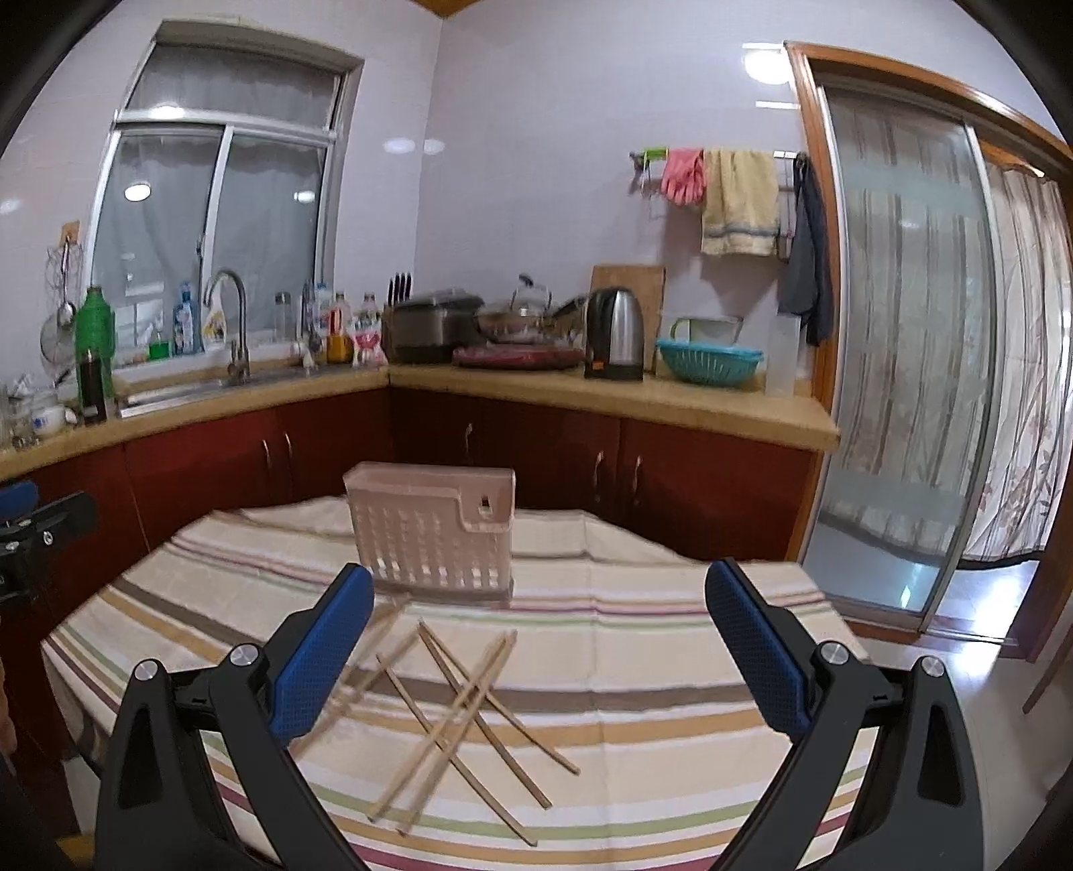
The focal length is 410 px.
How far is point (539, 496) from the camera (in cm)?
93.0
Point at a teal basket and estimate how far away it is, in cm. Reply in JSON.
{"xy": [708, 359], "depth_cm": 91.8}
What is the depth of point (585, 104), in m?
1.13
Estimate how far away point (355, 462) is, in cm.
108.4
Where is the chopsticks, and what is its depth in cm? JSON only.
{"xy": [471, 717], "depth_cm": 29.3}
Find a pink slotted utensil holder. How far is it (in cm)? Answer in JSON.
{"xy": [436, 537], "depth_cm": 41.9}
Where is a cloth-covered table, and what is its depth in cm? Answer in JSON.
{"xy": [671, 644], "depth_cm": 38.6}
